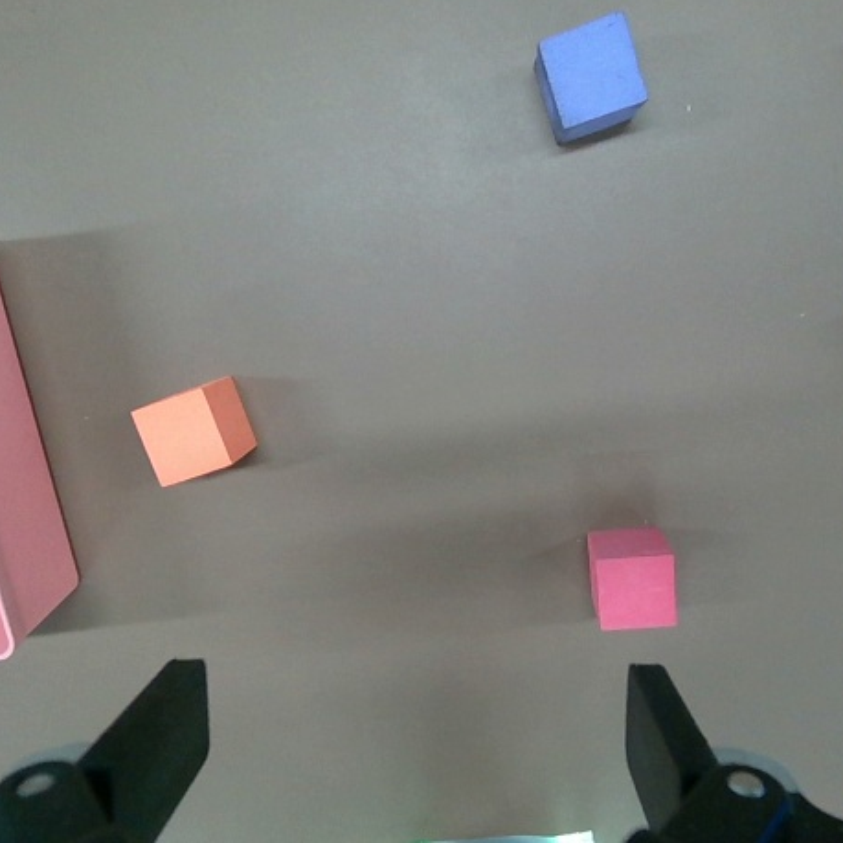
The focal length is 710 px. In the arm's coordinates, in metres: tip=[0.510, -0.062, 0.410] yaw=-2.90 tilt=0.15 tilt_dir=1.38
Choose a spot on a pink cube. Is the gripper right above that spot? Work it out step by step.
Pink cube: pixel (632, 562)
Where the gripper would land: (484, 371)
Offset right in the picture ≈ 0.110 m
Offset up in the picture ≈ -0.134 m
Picture right, in the arm's axes = (cos(yaw), sin(yaw)) = (cos(-2.90), sin(-2.90)) = (-0.971, -0.239)
Picture up, in the arm's axes = (-sin(yaw), cos(yaw)) = (0.239, -0.971)
Move = offset right × picture right + offset up × picture up = 0.110 × (-0.971, -0.239) + (-0.134) × (0.239, -0.971) = (-0.139, 0.104) m
New position = tip + move = (0.510, -0.062) + (-0.139, 0.104) = (0.371, 0.042) m
Length of the move = √((-0.139)² + 0.104²) = 0.174 m
Lined up (within 0.02 m)? 0.174 ≥ 0.02, so no
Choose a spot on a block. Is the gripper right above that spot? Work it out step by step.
Block: pixel (588, 67)
Where the gripper would land: (484, 371)
Offset right in the picture ≈ 0.074 m
Offset up in the picture ≈ 0.211 m
Picture right, in the arm's axes = (cos(yaw), sin(yaw)) = (cos(-2.90), sin(-2.90)) = (-0.971, -0.239)
Picture up, in the arm's axes = (-sin(yaw), cos(yaw)) = (0.239, -0.971)
Move = offset right × picture right + offset up × picture up = 0.074 × (-0.971, -0.239) + 0.211 × (0.239, -0.971) = (-0.021, -0.223) m
New position = tip + move = (0.510, -0.062) + (-0.021, -0.223) = (0.489, -0.285) m
Length of the move = √((-0.021)² + (-0.223)²) = 0.224 m
Lined up (within 0.02 m)? 0.224 ≥ 0.02, so no
